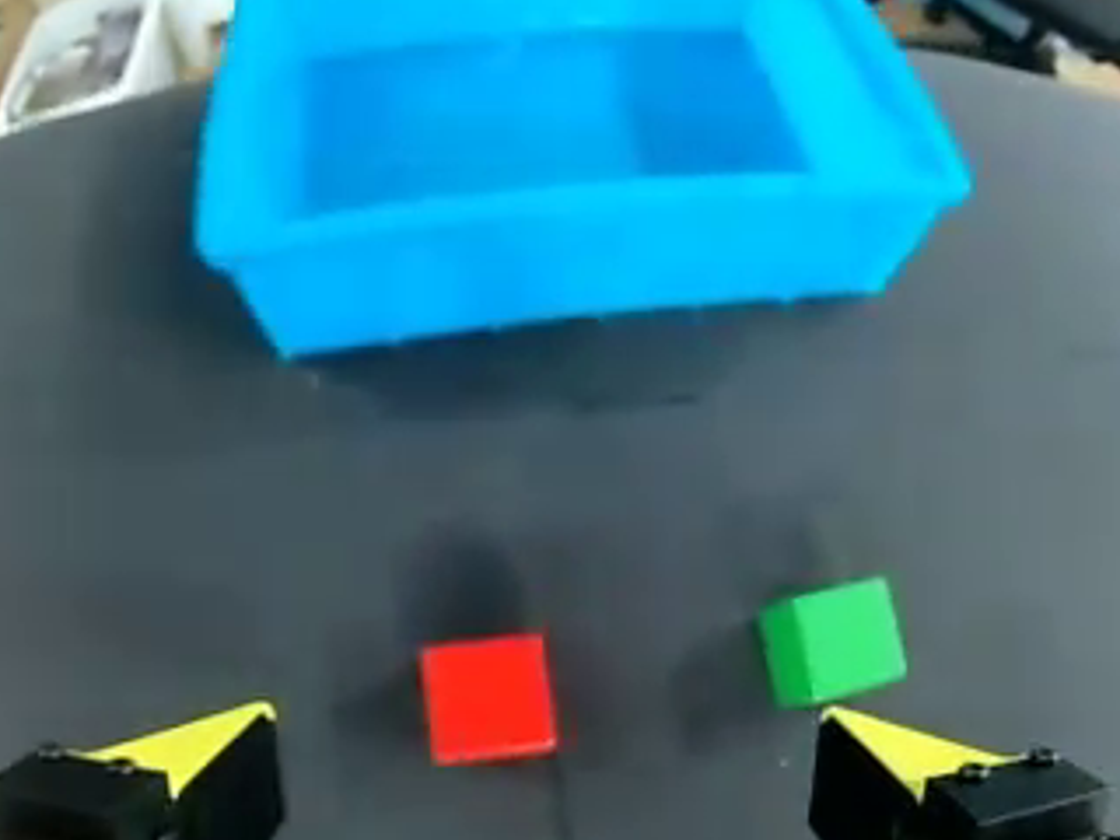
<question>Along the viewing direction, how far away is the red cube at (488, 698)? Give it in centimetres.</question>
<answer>roughly 17.7 centimetres</answer>
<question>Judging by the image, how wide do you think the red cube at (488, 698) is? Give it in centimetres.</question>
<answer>roughly 3.3 centimetres</answer>
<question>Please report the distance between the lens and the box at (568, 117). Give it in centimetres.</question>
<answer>roughly 28.0 centimetres</answer>
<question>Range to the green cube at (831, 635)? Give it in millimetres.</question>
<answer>roughly 186 millimetres</answer>
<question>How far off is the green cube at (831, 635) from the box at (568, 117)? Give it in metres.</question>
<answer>roughly 0.219 metres</answer>
